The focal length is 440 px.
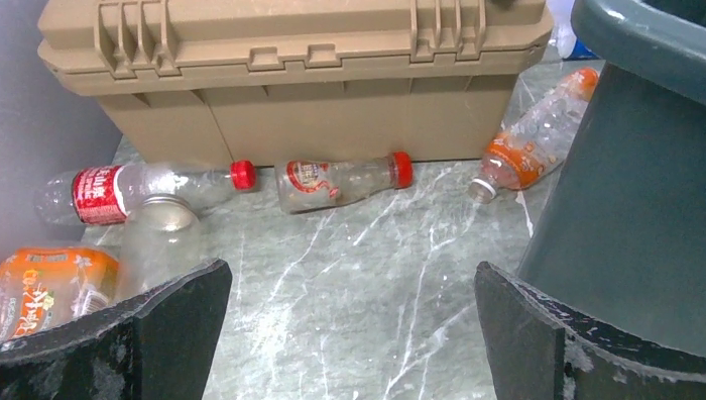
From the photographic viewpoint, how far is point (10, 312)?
0.383 meters

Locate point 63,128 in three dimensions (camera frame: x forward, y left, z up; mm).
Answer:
(519, 337, 83)

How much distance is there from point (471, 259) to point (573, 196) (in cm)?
27.8

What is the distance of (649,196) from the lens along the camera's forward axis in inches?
5.80

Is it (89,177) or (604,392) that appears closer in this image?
(604,392)

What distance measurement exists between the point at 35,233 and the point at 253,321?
0.257 meters

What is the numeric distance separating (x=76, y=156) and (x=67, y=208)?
92 mm

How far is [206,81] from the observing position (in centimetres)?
39.1

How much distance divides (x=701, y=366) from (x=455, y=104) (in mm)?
401

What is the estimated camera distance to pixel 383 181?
496 mm

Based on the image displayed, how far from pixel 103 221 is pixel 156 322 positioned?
449mm

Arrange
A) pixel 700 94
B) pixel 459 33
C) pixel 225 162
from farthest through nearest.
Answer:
pixel 225 162
pixel 459 33
pixel 700 94

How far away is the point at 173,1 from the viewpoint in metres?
0.367

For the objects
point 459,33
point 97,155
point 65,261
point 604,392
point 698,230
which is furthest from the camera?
point 97,155

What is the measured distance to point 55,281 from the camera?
0.393m

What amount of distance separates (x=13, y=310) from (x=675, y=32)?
1.599 ft

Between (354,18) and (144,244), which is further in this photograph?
(144,244)

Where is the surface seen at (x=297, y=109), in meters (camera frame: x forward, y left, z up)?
(0.444, 0.056, 0.090)

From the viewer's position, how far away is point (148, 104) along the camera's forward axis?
1.420 feet

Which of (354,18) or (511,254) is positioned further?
(511,254)

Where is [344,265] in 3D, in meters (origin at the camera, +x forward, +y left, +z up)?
(0.458, 0.008, -0.069)

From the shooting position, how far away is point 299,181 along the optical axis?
0.454 meters

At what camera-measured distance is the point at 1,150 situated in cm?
43.6
